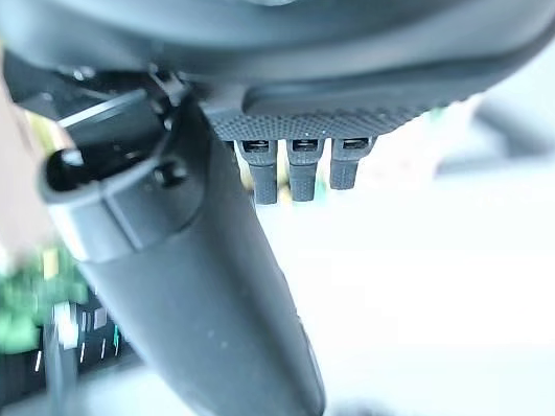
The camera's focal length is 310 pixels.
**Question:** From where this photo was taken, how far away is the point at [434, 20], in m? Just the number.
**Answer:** 0.046

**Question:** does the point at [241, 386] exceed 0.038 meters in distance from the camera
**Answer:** yes

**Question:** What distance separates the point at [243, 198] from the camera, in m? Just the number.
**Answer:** 0.068

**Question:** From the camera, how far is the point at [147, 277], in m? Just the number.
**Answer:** 0.058

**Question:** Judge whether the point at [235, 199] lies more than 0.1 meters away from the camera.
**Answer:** no

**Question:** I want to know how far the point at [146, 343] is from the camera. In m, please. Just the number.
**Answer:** 0.067

